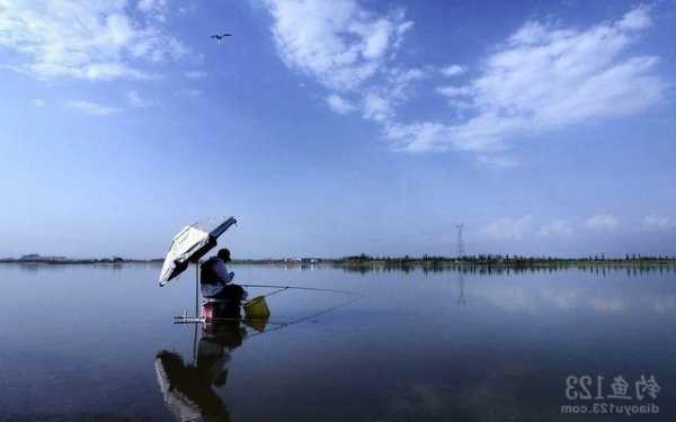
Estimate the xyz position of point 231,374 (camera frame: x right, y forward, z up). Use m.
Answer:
(-1.94, 8.36, -2.97)

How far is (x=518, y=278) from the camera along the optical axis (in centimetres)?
4134

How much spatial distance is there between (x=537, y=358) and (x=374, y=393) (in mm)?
4101

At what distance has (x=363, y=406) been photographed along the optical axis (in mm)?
6371

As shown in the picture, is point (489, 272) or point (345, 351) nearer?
point (345, 351)

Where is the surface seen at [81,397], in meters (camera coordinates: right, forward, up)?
(-3.83, 6.86, -2.79)

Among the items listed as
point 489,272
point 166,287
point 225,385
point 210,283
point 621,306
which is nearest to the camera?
point 225,385

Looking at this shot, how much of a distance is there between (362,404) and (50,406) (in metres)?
4.37

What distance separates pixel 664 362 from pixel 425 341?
4753 mm

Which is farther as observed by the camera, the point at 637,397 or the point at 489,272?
the point at 489,272

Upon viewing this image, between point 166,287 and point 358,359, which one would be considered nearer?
point 358,359

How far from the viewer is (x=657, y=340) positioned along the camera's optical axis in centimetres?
1102

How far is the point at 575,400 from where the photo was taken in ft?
21.8

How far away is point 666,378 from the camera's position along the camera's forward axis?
25.2 ft

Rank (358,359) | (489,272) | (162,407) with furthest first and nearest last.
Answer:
(489,272) > (358,359) > (162,407)

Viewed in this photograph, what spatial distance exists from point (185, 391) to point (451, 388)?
420 centimetres

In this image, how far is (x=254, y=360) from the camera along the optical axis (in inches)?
370

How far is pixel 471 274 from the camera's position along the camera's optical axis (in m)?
54.2

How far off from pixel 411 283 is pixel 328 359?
2753cm

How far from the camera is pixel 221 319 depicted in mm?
14133

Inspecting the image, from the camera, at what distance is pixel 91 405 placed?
6496 millimetres

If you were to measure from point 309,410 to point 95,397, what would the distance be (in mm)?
3291

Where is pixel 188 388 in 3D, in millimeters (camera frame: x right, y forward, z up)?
(-2420, 7445, -2886)
